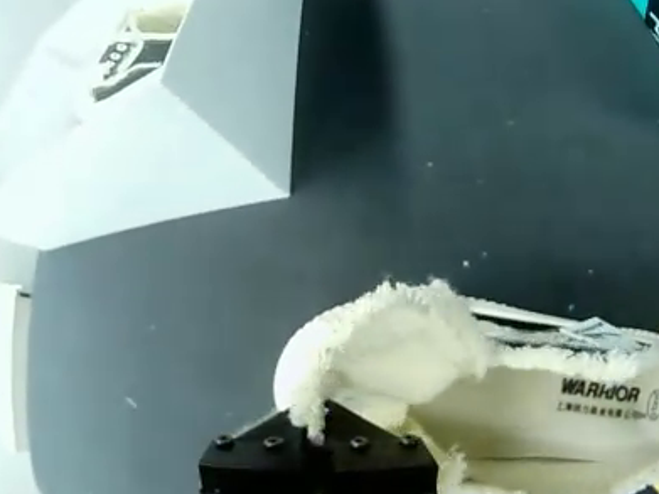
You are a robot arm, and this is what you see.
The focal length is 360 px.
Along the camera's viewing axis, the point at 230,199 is 0.259 meters out.
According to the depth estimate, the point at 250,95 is 0.209 meters from the camera.
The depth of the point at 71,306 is 0.322 meters.
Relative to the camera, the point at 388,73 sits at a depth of 0.267 meters.
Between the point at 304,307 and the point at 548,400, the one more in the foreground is the point at 548,400.
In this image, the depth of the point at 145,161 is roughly 0.192 meters.
